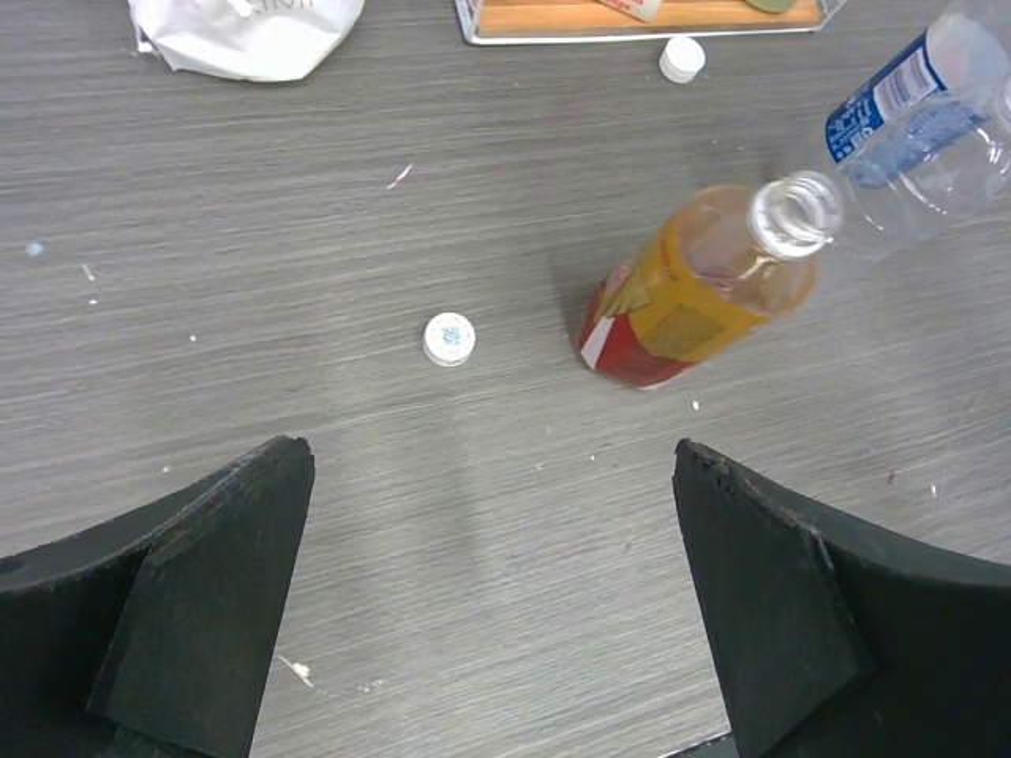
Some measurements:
- grip width for the bottle at [729, 267] (centimetres): 6
- the bottle at [729, 267] camera depth (centimetres): 26
